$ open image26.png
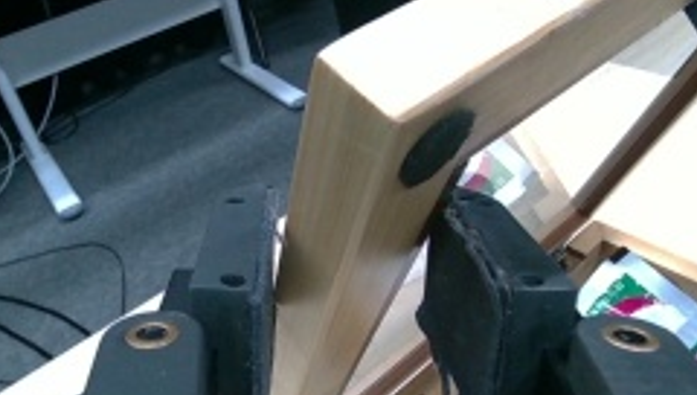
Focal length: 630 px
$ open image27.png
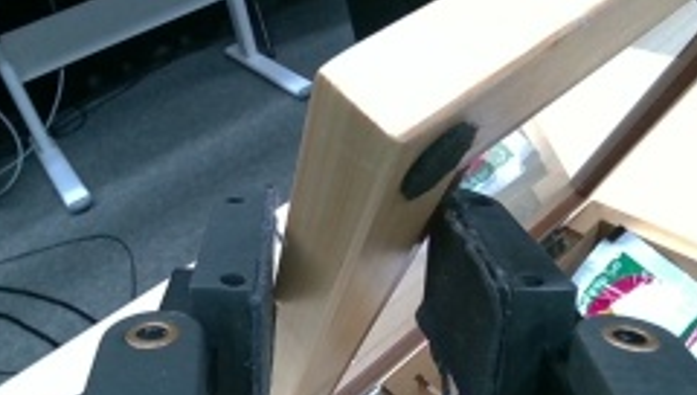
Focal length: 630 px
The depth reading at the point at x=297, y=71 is 2.1 metres.
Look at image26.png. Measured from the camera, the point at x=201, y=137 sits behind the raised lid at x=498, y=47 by 1.8 metres.
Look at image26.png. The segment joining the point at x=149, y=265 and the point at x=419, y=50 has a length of 1.5 metres.
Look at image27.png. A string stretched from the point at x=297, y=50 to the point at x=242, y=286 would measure 2.2 metres.
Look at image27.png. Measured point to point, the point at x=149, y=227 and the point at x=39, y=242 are 0.3 metres apart.
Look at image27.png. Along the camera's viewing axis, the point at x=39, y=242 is 1.6 metres out.
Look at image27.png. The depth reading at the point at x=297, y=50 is 2.2 metres.
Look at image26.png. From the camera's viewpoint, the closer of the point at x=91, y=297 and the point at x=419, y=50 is the point at x=419, y=50.
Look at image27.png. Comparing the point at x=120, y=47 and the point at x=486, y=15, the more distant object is the point at x=120, y=47.
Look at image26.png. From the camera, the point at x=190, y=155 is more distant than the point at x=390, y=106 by 1.7 metres.
